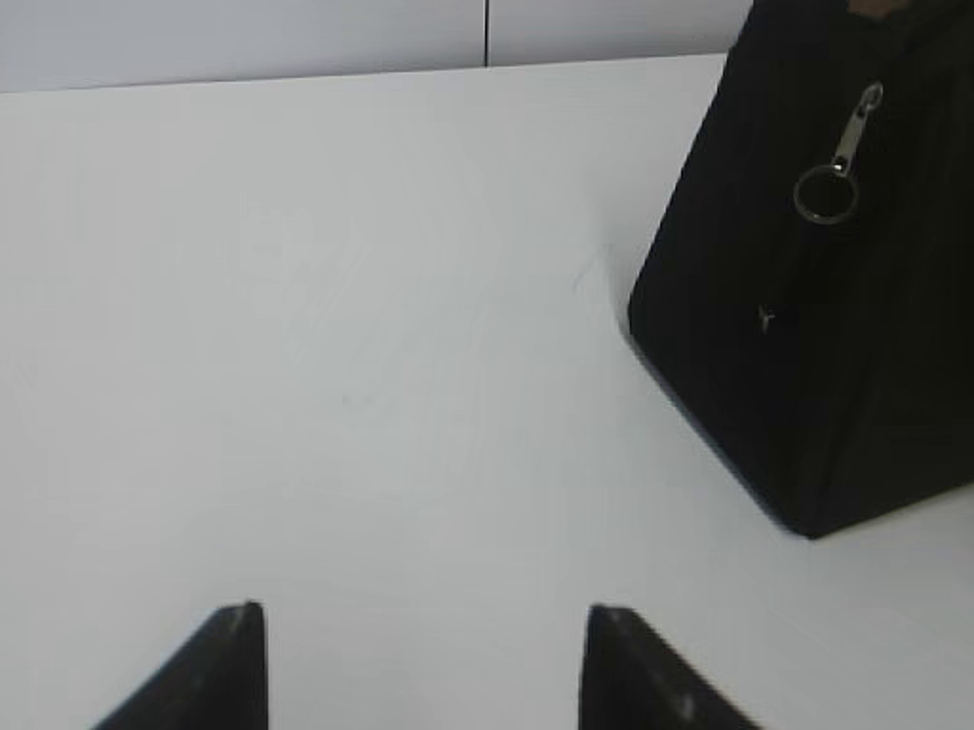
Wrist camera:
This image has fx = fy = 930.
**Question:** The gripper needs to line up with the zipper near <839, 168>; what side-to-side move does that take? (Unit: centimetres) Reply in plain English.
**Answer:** The horizontal offset in the image from the tool tip to the zipper near <839, 168> is 14.8 centimetres to the right.

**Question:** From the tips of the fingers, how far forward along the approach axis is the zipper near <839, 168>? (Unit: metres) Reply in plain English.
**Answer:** Depth-wise, along the approach, the zipper near <839, 168> lies in front of the fingers by 0.240 metres.

